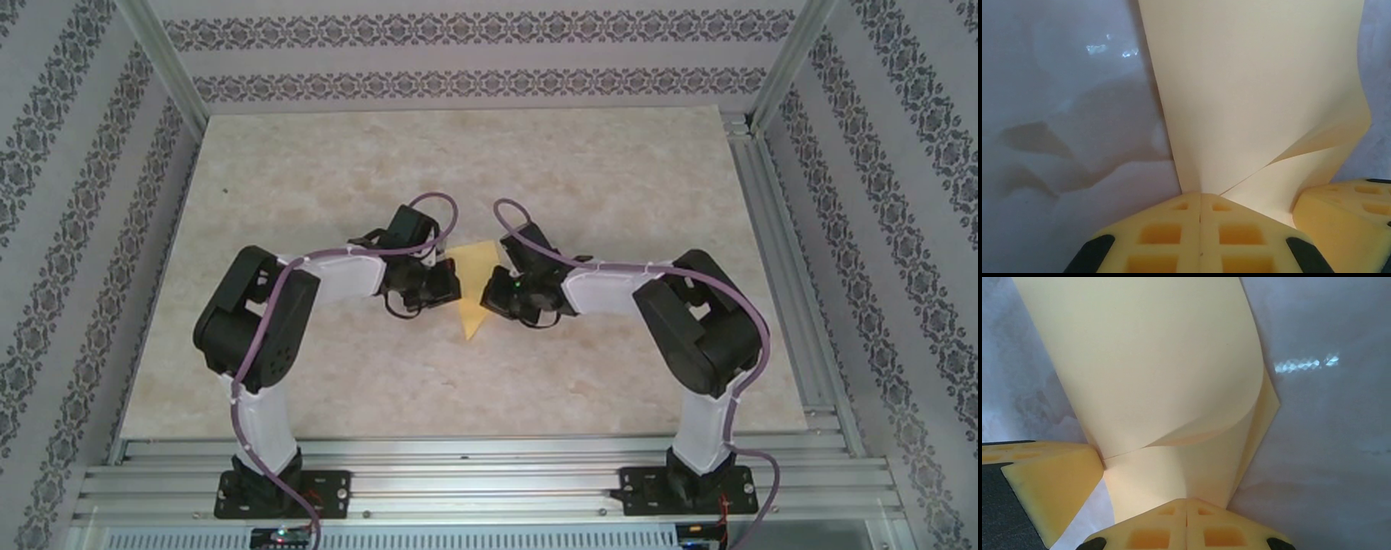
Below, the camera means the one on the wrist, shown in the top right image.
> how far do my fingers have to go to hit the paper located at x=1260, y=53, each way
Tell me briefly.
Move 2 cm right, 5 cm up and 2 cm forward.
